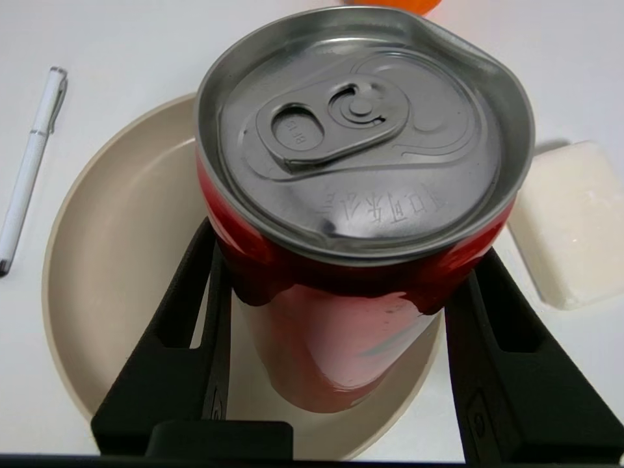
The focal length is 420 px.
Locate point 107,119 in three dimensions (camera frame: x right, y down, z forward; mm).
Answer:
(-138, -77, 281)

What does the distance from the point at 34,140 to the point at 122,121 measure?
0.194 ft

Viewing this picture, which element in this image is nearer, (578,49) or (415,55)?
(415,55)

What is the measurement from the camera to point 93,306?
235mm

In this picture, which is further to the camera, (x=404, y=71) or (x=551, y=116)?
(x=551, y=116)

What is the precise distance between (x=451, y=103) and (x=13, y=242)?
27.0 centimetres

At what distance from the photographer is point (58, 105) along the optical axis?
28.1 centimetres

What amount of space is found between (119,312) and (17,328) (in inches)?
2.51

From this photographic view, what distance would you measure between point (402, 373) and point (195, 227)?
14.8 cm

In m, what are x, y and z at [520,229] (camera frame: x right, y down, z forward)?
(0.127, -0.002, 0.262)

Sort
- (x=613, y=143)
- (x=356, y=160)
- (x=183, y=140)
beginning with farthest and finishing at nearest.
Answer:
(x=613, y=143) > (x=183, y=140) > (x=356, y=160)

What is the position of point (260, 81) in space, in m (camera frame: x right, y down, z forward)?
(-0.013, -0.038, 0.106)

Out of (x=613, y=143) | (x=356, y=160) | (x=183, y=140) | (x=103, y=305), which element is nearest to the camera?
(x=356, y=160)

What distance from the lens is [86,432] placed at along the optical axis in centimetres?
23.0

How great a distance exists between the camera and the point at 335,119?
9.9 centimetres

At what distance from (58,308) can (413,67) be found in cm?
20.8

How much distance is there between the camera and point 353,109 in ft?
0.326

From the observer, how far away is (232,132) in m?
0.099

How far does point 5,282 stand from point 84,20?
0.636 ft

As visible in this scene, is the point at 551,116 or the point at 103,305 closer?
the point at 103,305

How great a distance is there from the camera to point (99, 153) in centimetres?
24.4

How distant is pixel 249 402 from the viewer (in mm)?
234

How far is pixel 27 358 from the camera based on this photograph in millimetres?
238
